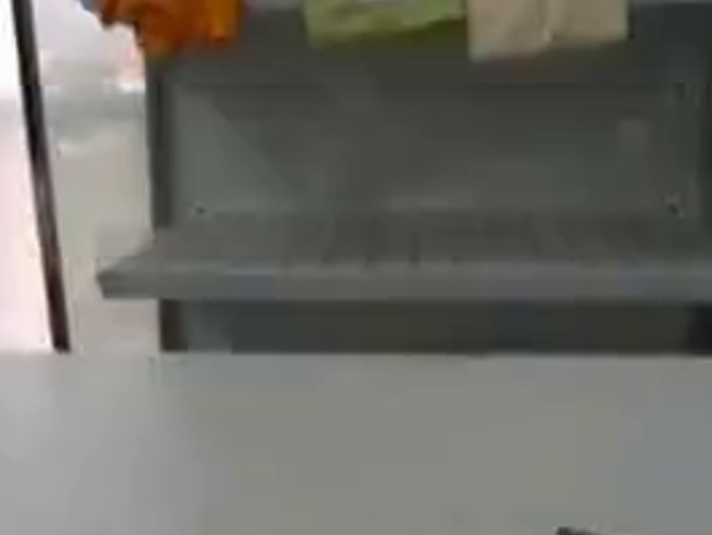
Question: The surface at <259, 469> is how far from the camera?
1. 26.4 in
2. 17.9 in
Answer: 2

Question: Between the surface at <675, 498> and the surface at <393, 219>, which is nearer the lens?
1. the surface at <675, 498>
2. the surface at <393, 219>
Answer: 1

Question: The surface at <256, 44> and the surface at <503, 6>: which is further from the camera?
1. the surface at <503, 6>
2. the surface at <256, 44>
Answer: 2

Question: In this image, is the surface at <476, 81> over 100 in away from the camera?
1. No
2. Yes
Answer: 1

